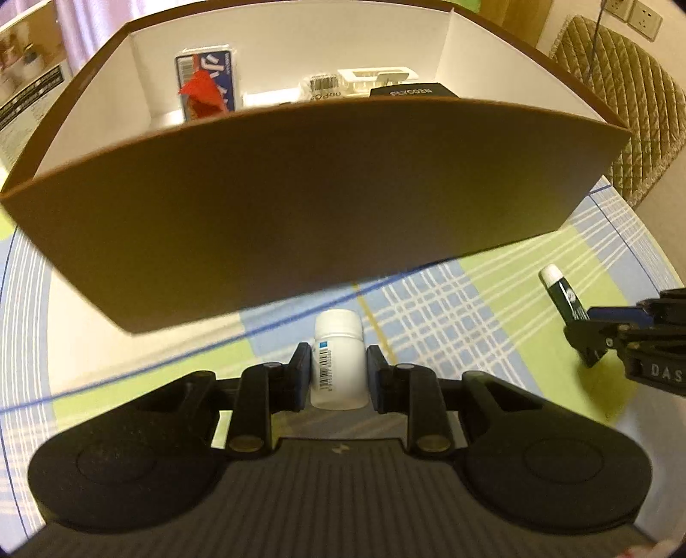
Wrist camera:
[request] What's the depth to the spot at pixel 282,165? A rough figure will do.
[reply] 10 centimetres.
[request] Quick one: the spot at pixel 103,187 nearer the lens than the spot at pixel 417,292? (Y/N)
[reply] Y.
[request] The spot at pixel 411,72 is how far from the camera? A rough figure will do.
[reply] 29 centimetres.
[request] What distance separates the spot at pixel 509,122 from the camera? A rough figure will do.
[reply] 11 centimetres.
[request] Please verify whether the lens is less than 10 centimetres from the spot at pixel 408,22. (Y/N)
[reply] N.
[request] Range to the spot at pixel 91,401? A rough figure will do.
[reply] 14 centimetres.
